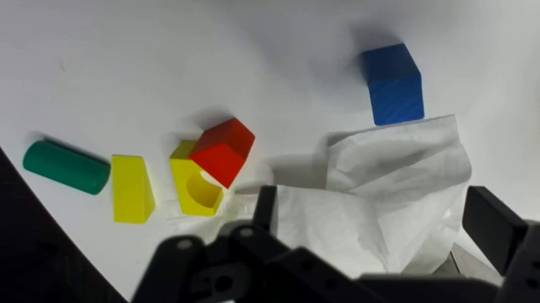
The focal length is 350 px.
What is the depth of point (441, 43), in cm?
23.5
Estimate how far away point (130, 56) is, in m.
0.26
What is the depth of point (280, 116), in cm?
27.4
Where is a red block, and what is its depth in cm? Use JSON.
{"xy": [224, 149], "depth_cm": 24.9}
